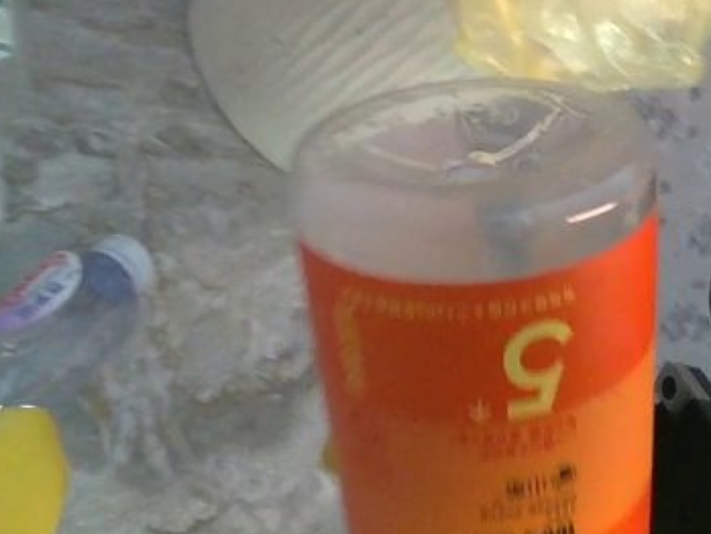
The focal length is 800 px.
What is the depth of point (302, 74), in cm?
51.0
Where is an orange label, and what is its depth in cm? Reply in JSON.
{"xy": [491, 406], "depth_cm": 11.6}
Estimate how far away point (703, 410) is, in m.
0.182
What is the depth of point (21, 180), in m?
0.425
